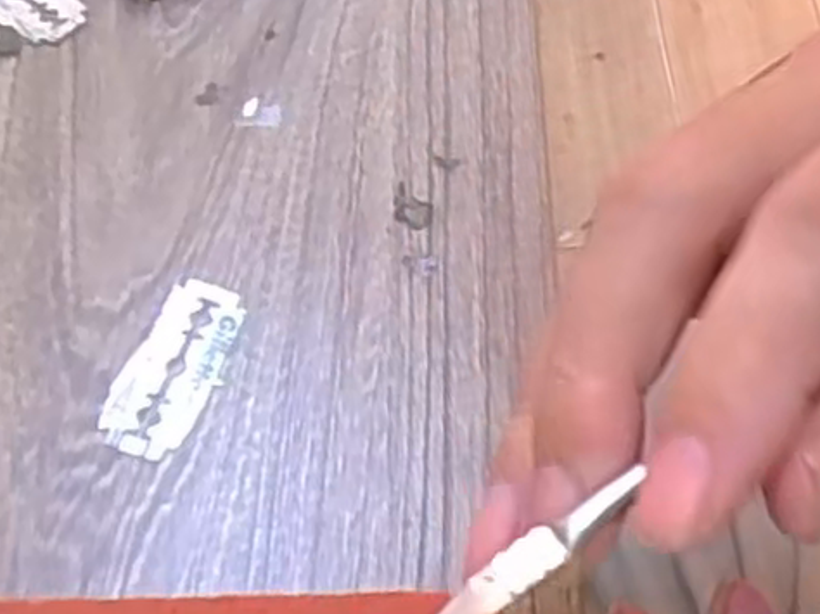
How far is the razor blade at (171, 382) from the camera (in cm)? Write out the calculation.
Endpoints: (224, 288), (123, 455)
Actual size ≈ 4.4 cm
Apparent size = sqrt((224 - 123)^2 + (455 - 288)^2) = 195 px
Focal length ≈ 1170 px
Depth = focal length * actual size / apparent size = 1170 * 4.4 / 195 = 26.4 cm
